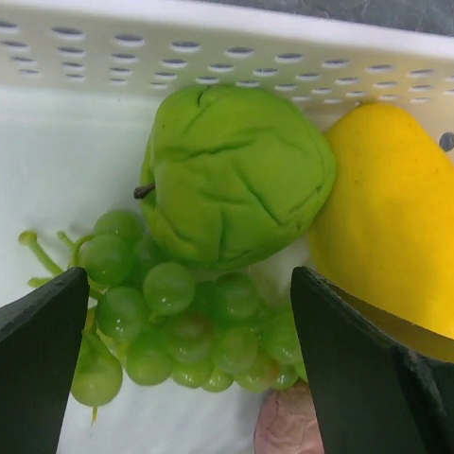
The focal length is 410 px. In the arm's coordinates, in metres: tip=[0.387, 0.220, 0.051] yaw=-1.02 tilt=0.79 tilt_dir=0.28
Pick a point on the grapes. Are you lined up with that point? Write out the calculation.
Grapes: at (207, 342)
Spot straight below the gripper: (189, 274)
Gap right in the picture ~ 0.004 m
Gap up in the picture ~ -0.021 m
Picture right, in the arm's axes = (cos(yaw), sin(yaw)) = (cos(-1.02), sin(-1.02)) = (0.523, -0.852)
Picture up, in the arm's axes = (-sin(yaw), cos(yaw)) = (0.852, 0.523)
Move = gap right * picture right + gap up * picture up = 0.004 * (0.523, -0.852) + (-0.021) * (0.852, 0.523) = (-0.016, -0.014) m
Target = tip + move = (0.387, 0.220) + (-0.016, -0.014) = (0.371, 0.206) m
Distance to move = sqrt((-0.016)**2 + (-0.014)**2) = 0.021 m
Lined up (within 0.02 m)? 0.021 >= 0.02, so no
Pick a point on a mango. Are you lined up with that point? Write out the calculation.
Mango: at (410, 236)
Spot straight below the gripper: (189, 274)
Gap right in the picture ~ 0.070 m
Gap up in the picture ~ 0.015 m
Picture right, in the arm's axes = (cos(yaw), sin(yaw)) = (cos(-1.02), sin(-1.02)) = (0.523, -0.852)
Picture up, in the arm's axes = (-sin(yaw), cos(yaw)) = (0.852, 0.523)
Move = gap right * picture right + gap up * picture up = 0.070 * (0.523, -0.852) + 0.015 * (0.852, 0.523) = (0.049, -0.052) m
Target = tip + move = (0.387, 0.220) + (0.049, -0.052) = (0.436, 0.168) m
Distance to move = sqrt(0.049**2 + (-0.052)**2) = 0.071 m
Lined up (within 0.02 m)? 0.071 >= 0.02, so no
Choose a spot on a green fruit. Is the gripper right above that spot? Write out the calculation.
Green fruit: at (235, 170)
Spot straight below the gripper: (189, 274)
Gap right in the picture ~ 0.008 m
Gap up in the picture ~ 0.037 m
Picture right, in the arm's axes = (cos(yaw), sin(yaw)) = (cos(-1.02), sin(-1.02)) = (0.523, -0.852)
Picture up, in the arm's axes = (-sin(yaw), cos(yaw)) = (0.852, 0.523)
Move = gap right * picture right + gap up * picture up = 0.008 * (0.523, -0.852) + 0.037 * (0.852, 0.523) = (0.036, 0.013) m
Target = tip + move = (0.387, 0.220) + (0.036, 0.013) = (0.423, 0.233) m
Distance to move = sqrt(0.036**2 + 0.013**2) = 0.038 m
Lined up (within 0.02 m)? 0.038 >= 0.02, so no
